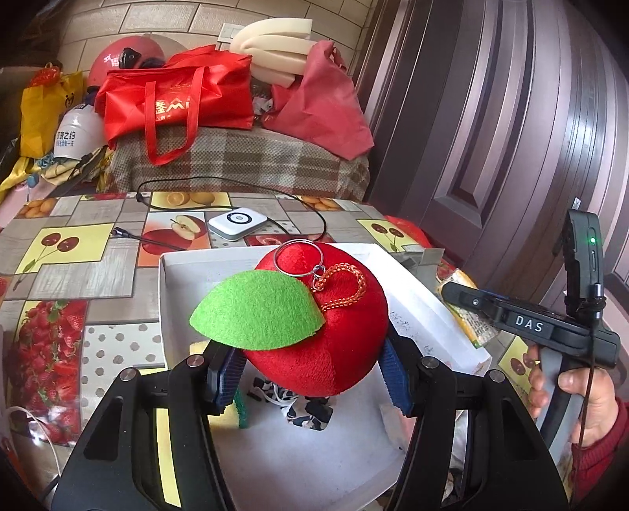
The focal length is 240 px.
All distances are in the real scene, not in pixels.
Straight-line distance, point (186, 188) to point (443, 130): 82.7 cm.
Straight-line distance, point (370, 306) to point (350, 419): 13.3 cm.
Straight-line distance, point (409, 230) to point (214, 274): 70.8 cm.
The distance from the camera to point (350, 419) is 16.4 cm.
The distance between the lens and point (186, 188) is 51.6 cm.
Seen from the camera, of point (370, 306) and point (443, 130) the further one is point (443, 130).
The photo places point (409, 230) at a depth of 78.6 cm.
